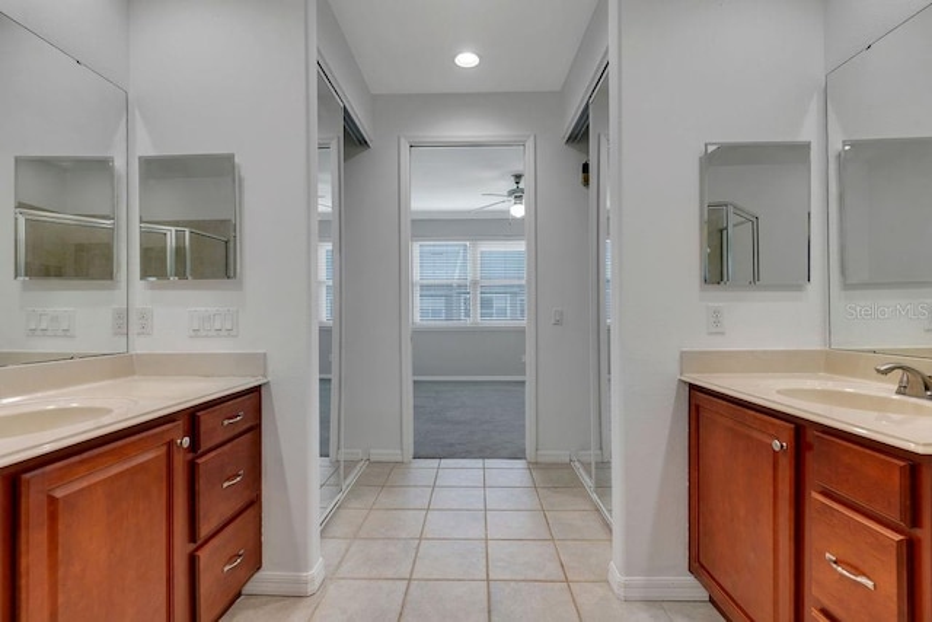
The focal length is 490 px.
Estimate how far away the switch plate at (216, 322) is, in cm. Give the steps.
Edges: (188, 322), (238, 322)
Actual size: about 20.4 cm
Size in the image = 238 - 188 = 50 px
Distance from the camera = focal length * actual size / size in the image = 490 * 20.4 / 50 = 199.9 cm
